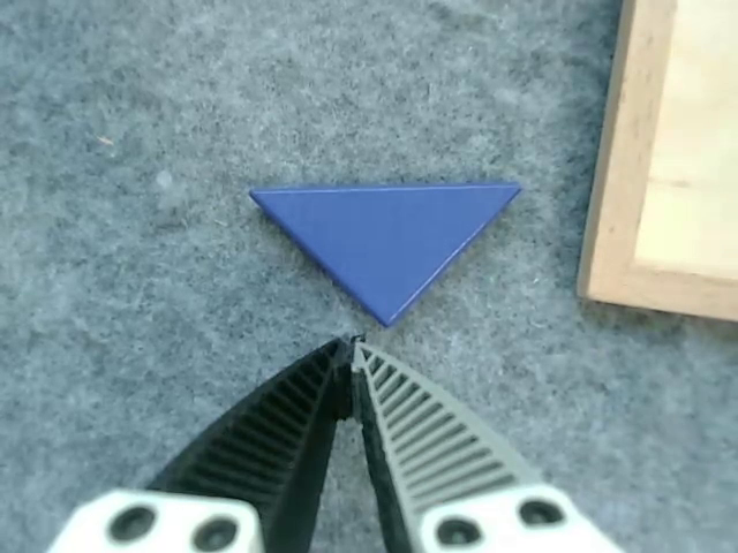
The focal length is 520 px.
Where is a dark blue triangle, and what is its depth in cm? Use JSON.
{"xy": [386, 236], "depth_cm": 11.7}
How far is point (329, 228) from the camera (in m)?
0.12
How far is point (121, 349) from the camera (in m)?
0.13
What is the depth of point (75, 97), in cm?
13.2
